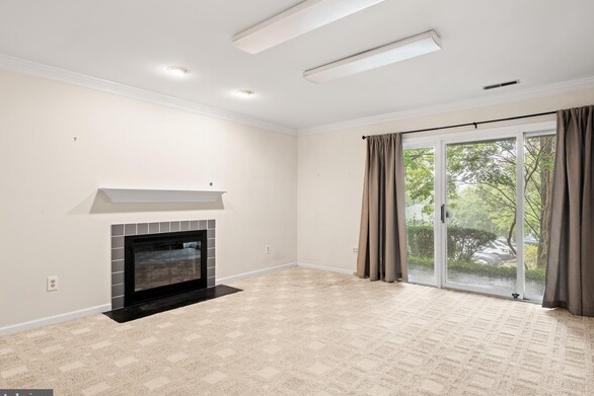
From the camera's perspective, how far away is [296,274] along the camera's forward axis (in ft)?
17.5

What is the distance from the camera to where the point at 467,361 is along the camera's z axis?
97.4 inches

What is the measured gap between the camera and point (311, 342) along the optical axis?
2814mm

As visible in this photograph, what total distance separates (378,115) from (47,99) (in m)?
4.07

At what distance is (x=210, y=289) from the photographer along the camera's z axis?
4.55 metres

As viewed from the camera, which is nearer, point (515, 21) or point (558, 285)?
point (515, 21)

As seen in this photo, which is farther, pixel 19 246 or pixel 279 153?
pixel 279 153

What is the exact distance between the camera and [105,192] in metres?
3.64

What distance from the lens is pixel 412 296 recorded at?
413cm

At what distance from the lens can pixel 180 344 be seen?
2.80 metres

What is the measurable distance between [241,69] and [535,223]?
3.74 metres

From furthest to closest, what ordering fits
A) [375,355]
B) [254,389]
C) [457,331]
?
[457,331] → [375,355] → [254,389]

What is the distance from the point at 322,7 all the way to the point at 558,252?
351 centimetres

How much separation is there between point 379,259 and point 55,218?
4.00 metres

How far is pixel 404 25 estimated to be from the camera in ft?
8.07

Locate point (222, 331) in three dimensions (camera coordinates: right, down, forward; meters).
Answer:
(-0.67, 1.21, 3.07)

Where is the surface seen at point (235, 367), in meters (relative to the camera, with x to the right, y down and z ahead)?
(-0.44, 1.21, 2.42)

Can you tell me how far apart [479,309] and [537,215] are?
4.34 feet

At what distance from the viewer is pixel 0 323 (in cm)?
303

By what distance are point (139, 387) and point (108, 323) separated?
1395 mm

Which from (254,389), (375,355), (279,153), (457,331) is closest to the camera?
(254,389)

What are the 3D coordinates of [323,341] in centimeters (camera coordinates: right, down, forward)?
(23, 121, 283)

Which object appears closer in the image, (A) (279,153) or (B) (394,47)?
(B) (394,47)
